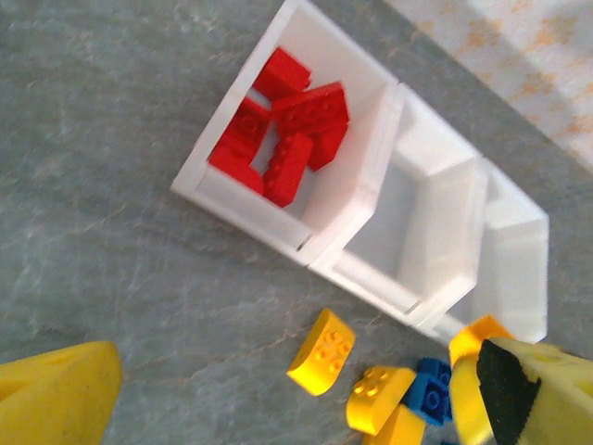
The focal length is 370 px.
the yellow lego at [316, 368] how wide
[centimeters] Roughly 3.6 cm.
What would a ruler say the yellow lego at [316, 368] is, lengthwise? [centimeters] 6.1 cm or so.
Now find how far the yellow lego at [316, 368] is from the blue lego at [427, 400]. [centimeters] 10.3 cm
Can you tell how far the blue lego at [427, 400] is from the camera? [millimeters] Maybe 302 mm.
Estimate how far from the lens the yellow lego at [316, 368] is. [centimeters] Its depth is about 28.2 cm.
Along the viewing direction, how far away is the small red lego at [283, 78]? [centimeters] The depth is 31.9 cm.
